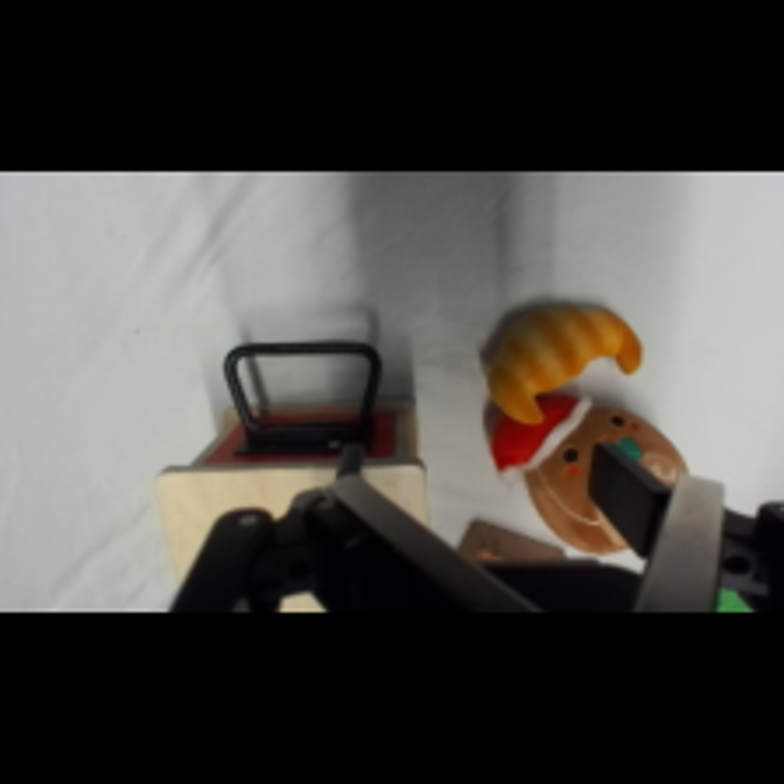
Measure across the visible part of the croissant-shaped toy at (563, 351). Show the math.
Physical size: about 10.7 cm
Opposite edges: (490, 391), (622, 320)
Size in the image = sqrt((622 - 490)^2 + (391 - 320)^2) = 150 px
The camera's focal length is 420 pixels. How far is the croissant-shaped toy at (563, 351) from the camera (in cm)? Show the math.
Distance = focal length * physical size / size in the image = 420 * 10.7 / 150 = 30.0 cm
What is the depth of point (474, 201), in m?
0.294
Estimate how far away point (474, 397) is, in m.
0.337
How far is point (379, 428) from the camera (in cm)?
30.2
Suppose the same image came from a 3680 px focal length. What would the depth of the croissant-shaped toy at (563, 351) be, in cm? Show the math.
Distance = focal length * physical size / size in the image = 3680 * 10.7 / 150 = 262.5 cm
